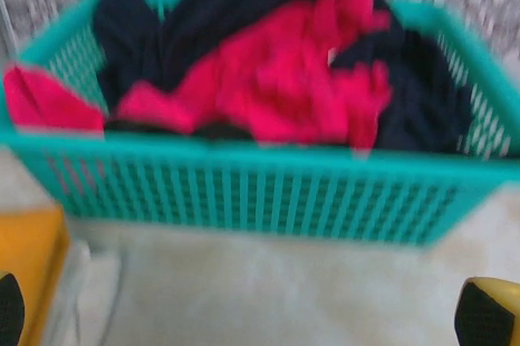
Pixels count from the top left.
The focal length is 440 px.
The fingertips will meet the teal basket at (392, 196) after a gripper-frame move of 9.4 cm to the right, 7.8 cm down and 15.5 cm forward.
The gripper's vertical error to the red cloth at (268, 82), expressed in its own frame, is 4.0 cm down.
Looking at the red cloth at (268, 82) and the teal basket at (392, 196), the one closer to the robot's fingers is the teal basket.
